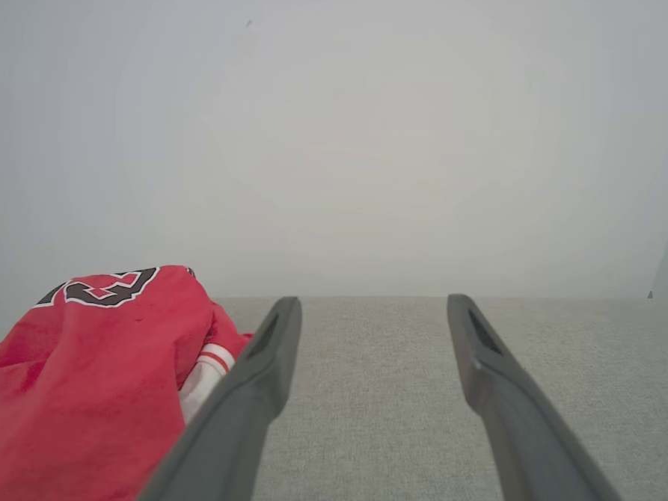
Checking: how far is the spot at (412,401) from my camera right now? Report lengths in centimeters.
Around 28.4 centimeters.
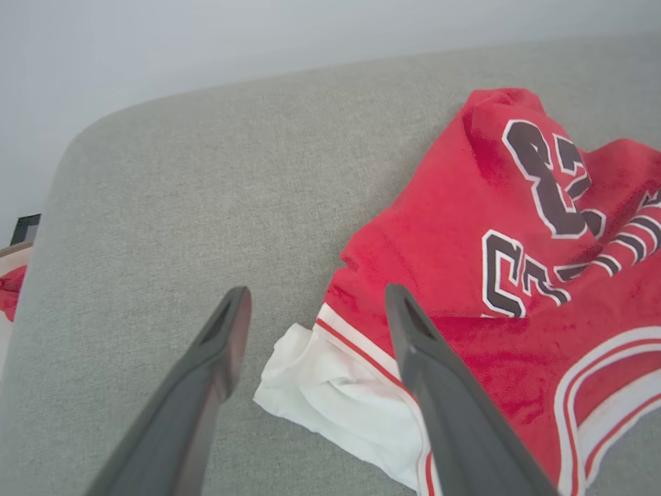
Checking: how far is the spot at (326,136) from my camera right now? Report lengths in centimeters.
Around 31.9 centimeters.
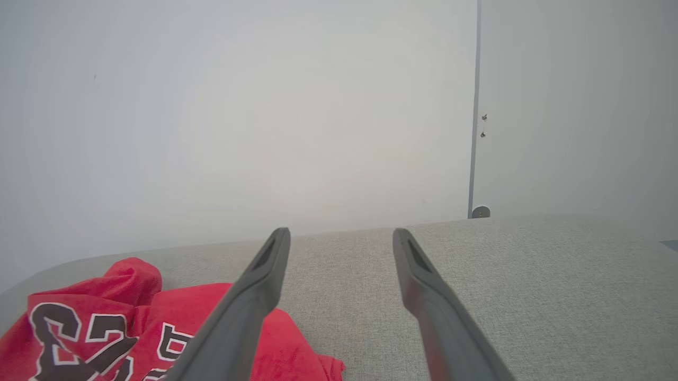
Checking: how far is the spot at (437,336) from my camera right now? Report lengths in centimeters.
Around 6.7 centimeters.
